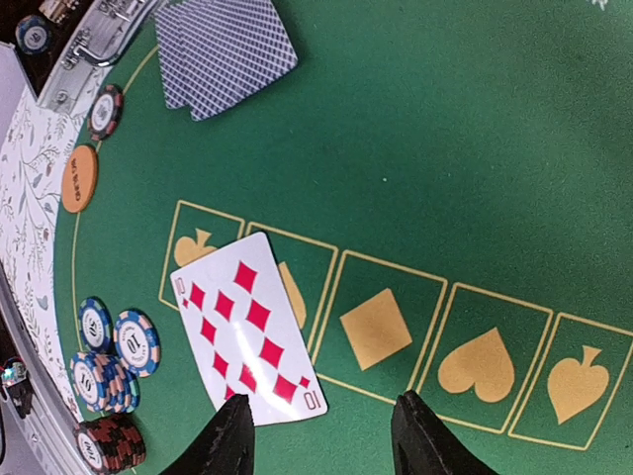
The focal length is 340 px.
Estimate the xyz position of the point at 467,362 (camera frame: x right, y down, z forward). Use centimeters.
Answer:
(5.8, 4.9, 11.6)

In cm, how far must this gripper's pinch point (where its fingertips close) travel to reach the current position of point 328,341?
4.2

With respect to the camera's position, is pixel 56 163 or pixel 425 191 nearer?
pixel 425 191

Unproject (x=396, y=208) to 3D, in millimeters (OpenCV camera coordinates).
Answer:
(30, -11, 128)

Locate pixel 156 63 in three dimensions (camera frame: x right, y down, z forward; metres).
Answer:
(-0.101, -0.108, 0.176)

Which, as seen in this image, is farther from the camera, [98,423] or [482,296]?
[98,423]

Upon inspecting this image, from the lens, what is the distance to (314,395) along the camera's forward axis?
13.6cm

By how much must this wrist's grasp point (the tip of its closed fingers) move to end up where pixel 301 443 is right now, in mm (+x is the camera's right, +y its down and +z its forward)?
(-9, 44, 44)

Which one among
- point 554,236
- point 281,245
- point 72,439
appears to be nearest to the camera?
point 554,236

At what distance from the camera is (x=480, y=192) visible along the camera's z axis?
0.385 feet

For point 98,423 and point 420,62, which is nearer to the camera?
point 420,62

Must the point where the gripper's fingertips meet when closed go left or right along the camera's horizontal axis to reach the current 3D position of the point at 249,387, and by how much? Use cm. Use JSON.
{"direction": "left", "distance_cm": 3.3}

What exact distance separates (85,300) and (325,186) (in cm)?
17.9

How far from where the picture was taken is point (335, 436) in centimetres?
13.2

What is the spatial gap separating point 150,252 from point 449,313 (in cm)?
15.1

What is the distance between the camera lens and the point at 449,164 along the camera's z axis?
0.122 meters

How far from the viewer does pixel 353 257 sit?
13.3 centimetres

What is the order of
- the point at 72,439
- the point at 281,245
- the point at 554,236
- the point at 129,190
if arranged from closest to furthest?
the point at 554,236 → the point at 281,245 → the point at 129,190 → the point at 72,439

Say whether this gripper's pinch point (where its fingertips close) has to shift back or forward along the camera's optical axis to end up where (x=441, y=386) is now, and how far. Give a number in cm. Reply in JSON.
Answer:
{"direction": "forward", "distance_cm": 2.5}

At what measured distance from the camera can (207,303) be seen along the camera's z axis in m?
0.155

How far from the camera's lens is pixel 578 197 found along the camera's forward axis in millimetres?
104

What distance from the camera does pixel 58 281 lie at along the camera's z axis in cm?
20.6

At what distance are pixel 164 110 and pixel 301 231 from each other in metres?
0.111

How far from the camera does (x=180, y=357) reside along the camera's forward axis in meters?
0.161

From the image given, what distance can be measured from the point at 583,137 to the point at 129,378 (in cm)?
26.4

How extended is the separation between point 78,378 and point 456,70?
0.886ft

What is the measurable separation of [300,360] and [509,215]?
0.341 ft
